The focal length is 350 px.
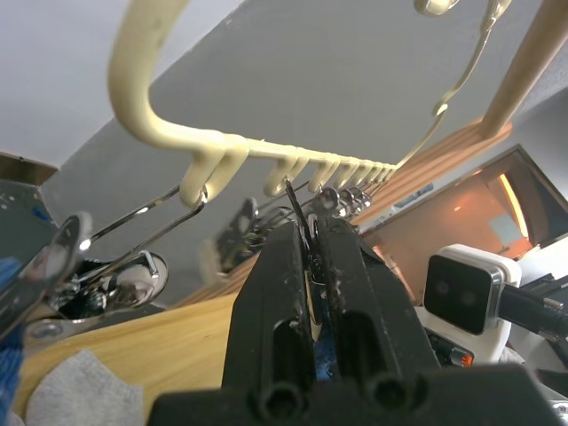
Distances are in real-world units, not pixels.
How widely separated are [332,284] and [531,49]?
1.162ft

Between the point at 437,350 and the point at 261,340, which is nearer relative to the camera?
the point at 261,340

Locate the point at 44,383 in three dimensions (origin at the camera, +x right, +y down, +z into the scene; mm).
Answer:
(-172, 122, 249)

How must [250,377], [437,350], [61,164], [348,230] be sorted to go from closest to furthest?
[250,377]
[348,230]
[437,350]
[61,164]

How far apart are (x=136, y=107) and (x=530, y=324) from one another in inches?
7.78

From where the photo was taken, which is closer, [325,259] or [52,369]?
[325,259]

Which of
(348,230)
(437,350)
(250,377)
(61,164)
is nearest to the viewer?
(250,377)

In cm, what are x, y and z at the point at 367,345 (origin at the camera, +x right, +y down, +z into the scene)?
(1.4, 2.3, 6.1)

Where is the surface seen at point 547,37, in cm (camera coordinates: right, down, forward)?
(21.4, -14.3, 28.4)

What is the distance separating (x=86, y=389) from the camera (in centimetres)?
27.0

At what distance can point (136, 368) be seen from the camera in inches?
12.78

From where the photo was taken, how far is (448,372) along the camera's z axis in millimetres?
48

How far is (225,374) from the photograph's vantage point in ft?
0.198

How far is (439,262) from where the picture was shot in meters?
0.194

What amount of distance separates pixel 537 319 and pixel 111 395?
0.988 ft

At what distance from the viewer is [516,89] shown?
1.179ft

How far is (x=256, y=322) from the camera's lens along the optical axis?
66 mm

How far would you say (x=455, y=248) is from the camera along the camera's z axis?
199mm

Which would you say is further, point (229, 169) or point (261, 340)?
point (229, 169)

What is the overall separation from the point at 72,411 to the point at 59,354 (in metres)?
0.044

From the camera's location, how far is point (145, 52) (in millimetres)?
98

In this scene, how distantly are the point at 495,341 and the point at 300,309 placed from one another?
16.8 cm
